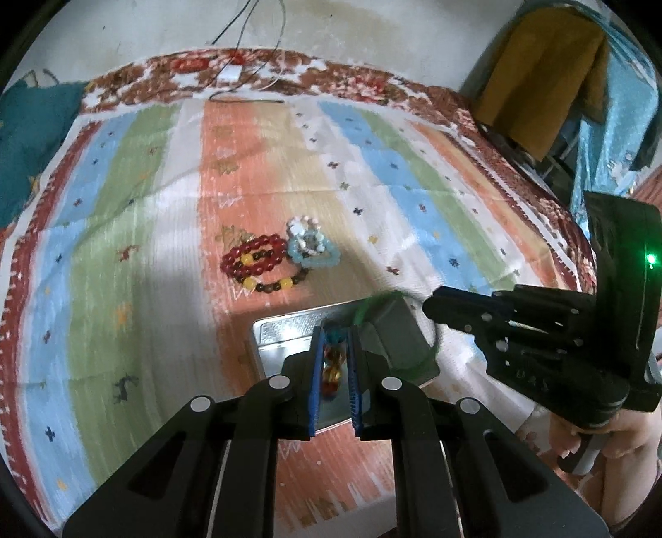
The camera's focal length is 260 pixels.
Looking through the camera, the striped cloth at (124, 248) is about 9 inches away.
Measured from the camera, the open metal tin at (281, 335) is 8 inches away.
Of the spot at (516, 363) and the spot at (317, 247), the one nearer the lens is the spot at (516, 363).
